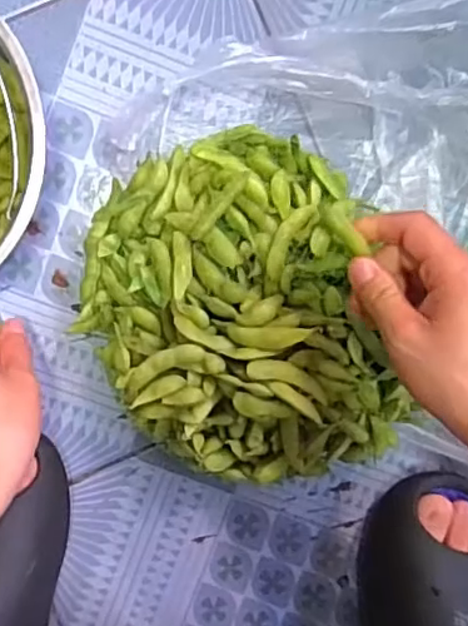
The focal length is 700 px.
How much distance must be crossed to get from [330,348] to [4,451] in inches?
7.79

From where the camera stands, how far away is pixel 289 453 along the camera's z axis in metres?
0.454

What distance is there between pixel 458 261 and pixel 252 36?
0.227m

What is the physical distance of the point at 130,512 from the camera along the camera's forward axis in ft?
1.629

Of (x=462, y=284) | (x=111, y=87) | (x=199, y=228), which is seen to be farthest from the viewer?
(x=111, y=87)

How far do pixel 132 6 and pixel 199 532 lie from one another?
0.368 meters

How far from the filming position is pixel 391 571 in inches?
19.09

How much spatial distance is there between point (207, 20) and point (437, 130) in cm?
17.2

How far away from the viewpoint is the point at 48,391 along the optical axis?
1.583 ft

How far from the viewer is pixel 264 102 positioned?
0.482 metres

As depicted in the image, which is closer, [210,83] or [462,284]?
[462,284]

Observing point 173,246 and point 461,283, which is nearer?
point 461,283

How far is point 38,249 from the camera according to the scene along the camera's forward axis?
0.473 metres

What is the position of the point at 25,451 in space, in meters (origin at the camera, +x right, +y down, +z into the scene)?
(-0.115, 0.076, 0.380)

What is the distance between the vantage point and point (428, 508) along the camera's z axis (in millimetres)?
478

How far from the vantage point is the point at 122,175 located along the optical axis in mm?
467

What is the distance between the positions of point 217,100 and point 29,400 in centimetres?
23.7

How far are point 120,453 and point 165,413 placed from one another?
0.245ft

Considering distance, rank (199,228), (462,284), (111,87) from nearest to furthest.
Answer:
(462,284)
(199,228)
(111,87)

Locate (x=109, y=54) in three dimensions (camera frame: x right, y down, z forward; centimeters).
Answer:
(-8.4, -17.5, 46.9)

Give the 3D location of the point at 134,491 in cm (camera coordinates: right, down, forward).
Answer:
(-7.1, 12.6, 49.5)

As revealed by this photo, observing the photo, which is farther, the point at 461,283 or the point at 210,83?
the point at 210,83

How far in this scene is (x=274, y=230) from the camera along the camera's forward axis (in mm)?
432
